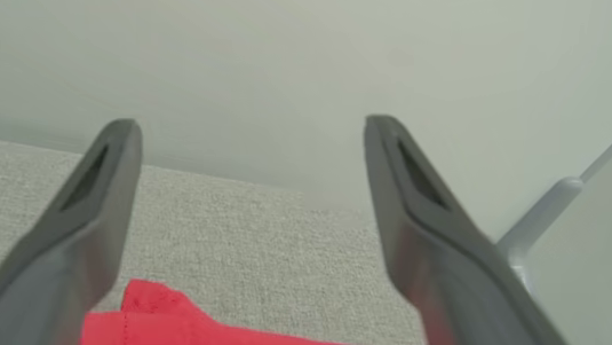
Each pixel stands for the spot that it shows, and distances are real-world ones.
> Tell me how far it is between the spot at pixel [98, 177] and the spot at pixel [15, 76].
~55.6 centimetres
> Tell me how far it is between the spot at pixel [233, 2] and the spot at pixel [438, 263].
~51.7 centimetres
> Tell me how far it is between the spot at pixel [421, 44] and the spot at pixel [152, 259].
~41.0 centimetres
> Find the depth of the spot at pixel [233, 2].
~55.6 centimetres
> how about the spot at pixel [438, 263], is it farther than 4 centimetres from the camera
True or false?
true
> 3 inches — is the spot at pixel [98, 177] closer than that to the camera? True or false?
false
